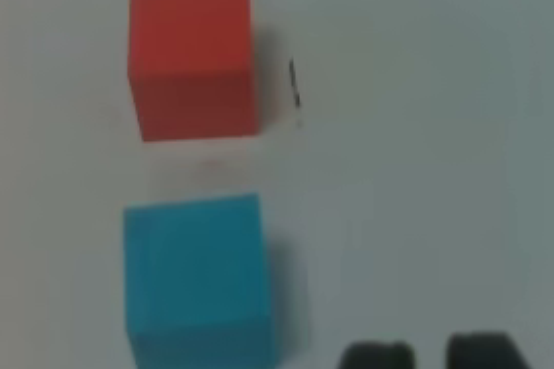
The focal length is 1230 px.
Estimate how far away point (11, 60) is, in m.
0.439
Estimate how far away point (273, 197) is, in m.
0.405
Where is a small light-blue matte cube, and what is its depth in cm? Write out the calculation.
Location: (198, 292)
Endpoints: (126, 298), (269, 282)
Apparent size = sqrt((269 - 126)**2 + (298 - 282)**2) = 144 px
True size ~ 4.0 cm
Depth = focal length * true size / apparent size = 1230 * 4.0 / 144 = 34.2 cm
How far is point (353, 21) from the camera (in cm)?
45.3
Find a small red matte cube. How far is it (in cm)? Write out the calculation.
Location: (189, 35)
Endpoints: (127, 61), (250, 54)
Apparent size = sqrt((250 - 127)**2 + (61 - 54)**2) = 123 px
True size ~ 3.9 cm
Depth = focal length * true size / apparent size = 1230 * 3.9 / 123 = 39.0 cm
